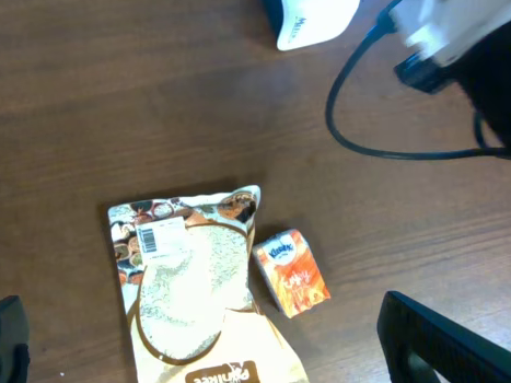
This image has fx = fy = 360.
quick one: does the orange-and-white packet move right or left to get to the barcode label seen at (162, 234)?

left

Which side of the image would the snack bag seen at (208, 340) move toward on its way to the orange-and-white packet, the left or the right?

right

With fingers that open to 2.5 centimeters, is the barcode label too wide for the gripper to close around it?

yes

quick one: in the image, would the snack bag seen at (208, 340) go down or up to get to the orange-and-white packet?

up

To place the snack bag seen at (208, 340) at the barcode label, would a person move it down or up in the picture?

up

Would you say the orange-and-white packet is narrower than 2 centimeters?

no

